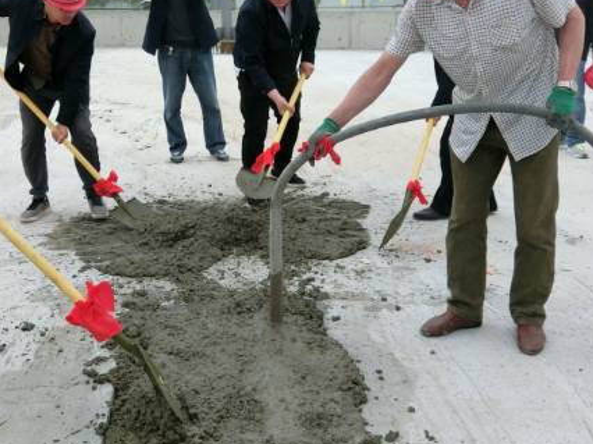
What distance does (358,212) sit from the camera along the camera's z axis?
485 centimetres

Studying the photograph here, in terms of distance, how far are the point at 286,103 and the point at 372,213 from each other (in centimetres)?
95

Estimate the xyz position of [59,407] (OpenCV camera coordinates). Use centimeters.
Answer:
(-90, 70, 264)

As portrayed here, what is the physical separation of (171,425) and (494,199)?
3.00 meters

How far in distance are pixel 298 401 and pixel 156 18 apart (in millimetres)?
3984

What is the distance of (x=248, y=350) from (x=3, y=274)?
1569 mm

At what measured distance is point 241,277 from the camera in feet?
12.5

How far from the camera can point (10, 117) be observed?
25.3 feet

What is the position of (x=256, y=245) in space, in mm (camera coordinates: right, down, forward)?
(-242, 140, 4250)

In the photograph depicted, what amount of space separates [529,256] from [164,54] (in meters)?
3.81

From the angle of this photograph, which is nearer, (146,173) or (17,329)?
(17,329)

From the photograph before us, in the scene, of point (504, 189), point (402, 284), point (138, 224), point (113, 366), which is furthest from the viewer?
point (504, 189)

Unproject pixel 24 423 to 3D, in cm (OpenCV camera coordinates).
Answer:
(-99, 73, 254)

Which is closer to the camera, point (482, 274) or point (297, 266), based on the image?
point (482, 274)

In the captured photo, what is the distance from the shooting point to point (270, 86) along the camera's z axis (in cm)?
465

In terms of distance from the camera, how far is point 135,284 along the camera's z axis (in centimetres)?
370

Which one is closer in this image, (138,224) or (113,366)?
(113,366)

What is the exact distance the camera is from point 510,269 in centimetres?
399

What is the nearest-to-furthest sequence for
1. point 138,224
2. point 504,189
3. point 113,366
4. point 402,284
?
point 113,366
point 402,284
point 138,224
point 504,189

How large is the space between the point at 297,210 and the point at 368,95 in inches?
74.9

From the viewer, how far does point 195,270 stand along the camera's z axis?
12.6 ft

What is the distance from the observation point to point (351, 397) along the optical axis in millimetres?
2746

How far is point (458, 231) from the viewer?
10.4 ft
